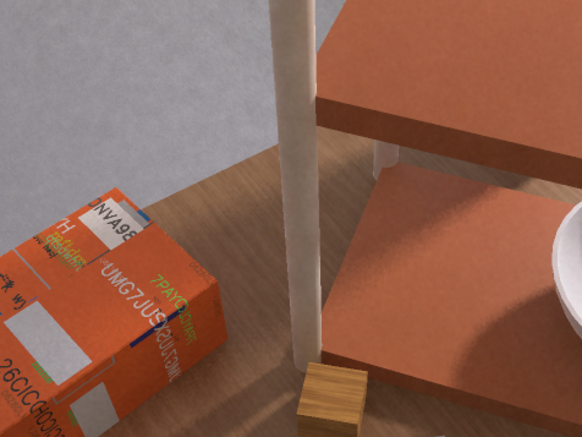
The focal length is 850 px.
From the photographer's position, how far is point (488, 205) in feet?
1.829

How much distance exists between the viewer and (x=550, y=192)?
58.4cm

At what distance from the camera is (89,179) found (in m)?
1.712

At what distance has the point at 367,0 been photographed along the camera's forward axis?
385mm

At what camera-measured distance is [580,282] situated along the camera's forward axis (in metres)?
0.497

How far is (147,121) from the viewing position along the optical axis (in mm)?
1814

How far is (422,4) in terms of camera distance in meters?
0.382

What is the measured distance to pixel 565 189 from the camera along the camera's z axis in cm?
58.6

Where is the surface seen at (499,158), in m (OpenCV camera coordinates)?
(0.083, -0.024, 0.332)

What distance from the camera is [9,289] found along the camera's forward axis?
47.3 cm
